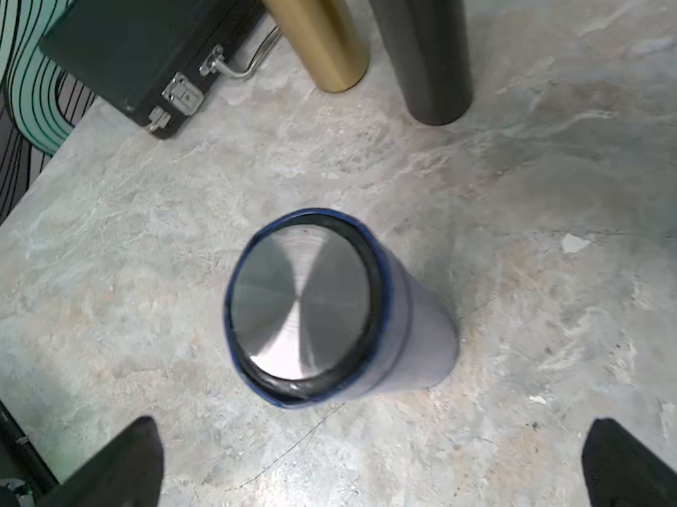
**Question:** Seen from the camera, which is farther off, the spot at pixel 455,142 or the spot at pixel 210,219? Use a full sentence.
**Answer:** In this photo, of the spot at pixel 455,142 and the spot at pixel 210,219, the more distant one is the spot at pixel 210,219.

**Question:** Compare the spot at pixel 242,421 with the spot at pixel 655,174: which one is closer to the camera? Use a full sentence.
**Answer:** Checking the spot at pixel 242,421 against the spot at pixel 655,174, the one with less depth is the spot at pixel 655,174.

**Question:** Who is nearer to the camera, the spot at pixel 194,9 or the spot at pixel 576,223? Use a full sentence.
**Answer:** In this photo, of the spot at pixel 194,9 and the spot at pixel 576,223, the one closer to the camera is the spot at pixel 576,223.

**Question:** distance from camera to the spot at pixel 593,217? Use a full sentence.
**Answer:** In camera coordinates, the spot at pixel 593,217 has a depth of 33.3 centimeters.

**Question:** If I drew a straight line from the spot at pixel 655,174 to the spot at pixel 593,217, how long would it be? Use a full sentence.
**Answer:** The Euclidean distance from the spot at pixel 655,174 to the spot at pixel 593,217 measures 5.7 centimeters.

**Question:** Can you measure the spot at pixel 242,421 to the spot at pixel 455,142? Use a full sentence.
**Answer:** The segment joining the spot at pixel 242,421 and the spot at pixel 455,142 has a length of 29.2 centimeters.

